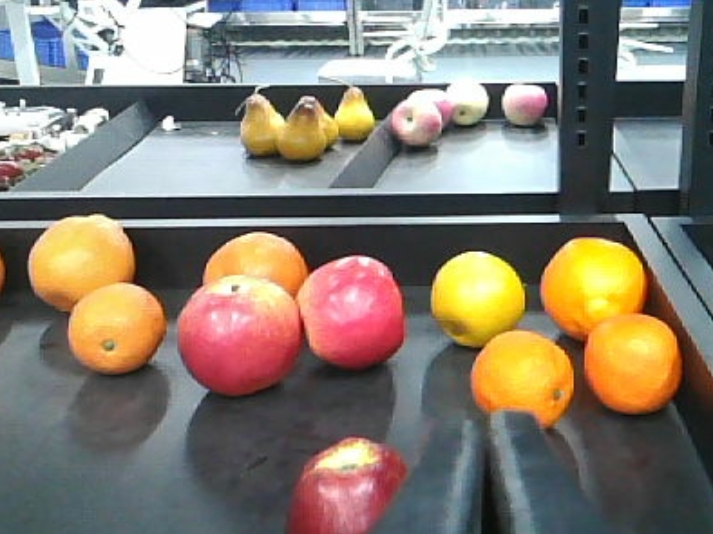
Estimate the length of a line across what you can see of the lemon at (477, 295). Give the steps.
True span: about 7.7 cm
Endpoints: (439, 321), (514, 271)
Span in pixels = sqrt((514 - 439)^2 + (321 - 271)^2) = 90 px
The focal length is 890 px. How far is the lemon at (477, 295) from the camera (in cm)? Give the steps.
Depth = focal length * true span / span in pixels = 890 * 7.7 / 90 = 76.1 cm
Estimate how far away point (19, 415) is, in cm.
67.6
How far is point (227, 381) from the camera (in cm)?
67.5
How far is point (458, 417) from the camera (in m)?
0.673
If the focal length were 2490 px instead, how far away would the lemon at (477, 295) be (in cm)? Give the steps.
Depth = focal length * true span / span in pixels = 2490 * 7.7 / 90 = 213.0 cm
